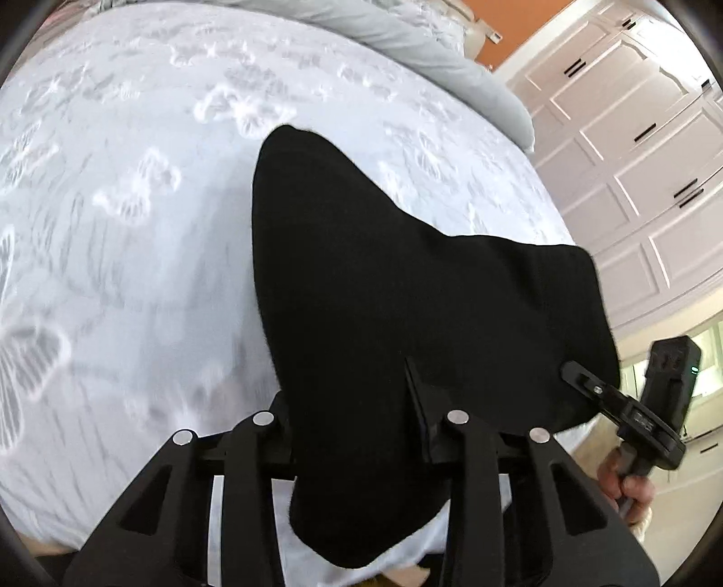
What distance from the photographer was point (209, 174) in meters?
0.192

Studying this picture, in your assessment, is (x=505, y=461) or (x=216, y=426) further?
(x=216, y=426)

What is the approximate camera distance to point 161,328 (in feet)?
0.446

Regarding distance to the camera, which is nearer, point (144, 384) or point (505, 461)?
point (505, 461)

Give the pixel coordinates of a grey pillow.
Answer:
(434, 54)

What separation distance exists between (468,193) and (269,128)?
1.022 feet

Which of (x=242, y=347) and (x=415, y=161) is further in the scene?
(x=415, y=161)

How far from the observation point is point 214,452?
6.3 cm

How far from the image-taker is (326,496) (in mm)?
72

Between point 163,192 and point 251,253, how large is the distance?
9.2 centimetres

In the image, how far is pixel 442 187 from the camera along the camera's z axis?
36.2 cm

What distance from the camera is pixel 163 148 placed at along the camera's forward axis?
0.176 m

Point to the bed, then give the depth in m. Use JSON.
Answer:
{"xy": [136, 226], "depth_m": 0.146}

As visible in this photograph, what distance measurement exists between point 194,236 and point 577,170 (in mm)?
1899

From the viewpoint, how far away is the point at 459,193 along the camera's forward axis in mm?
382

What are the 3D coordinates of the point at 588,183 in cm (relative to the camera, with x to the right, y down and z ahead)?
(134.2, -65.2, 112.8)

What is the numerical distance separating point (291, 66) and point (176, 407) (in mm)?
488

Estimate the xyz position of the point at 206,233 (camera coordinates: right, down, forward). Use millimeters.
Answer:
(-110, -43, 174)

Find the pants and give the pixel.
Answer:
(407, 307)

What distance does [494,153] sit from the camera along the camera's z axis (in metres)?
0.626
